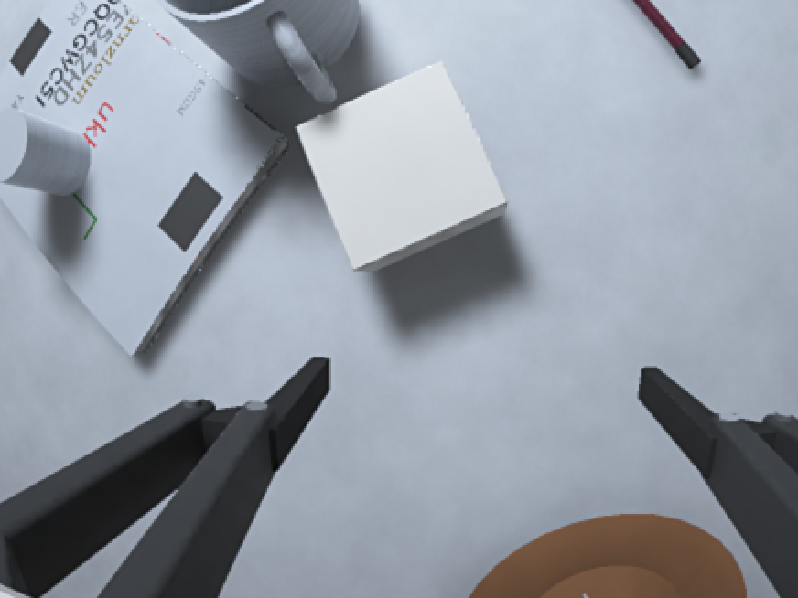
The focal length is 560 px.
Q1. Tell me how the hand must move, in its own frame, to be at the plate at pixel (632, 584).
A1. Right 3.7 inches, then down 6.8 inches, then forward 4.1 inches

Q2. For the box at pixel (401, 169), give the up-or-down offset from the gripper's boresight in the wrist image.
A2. Up 2.5 inches

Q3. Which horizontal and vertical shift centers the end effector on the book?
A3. Left 7.6 inches, then up 2.9 inches

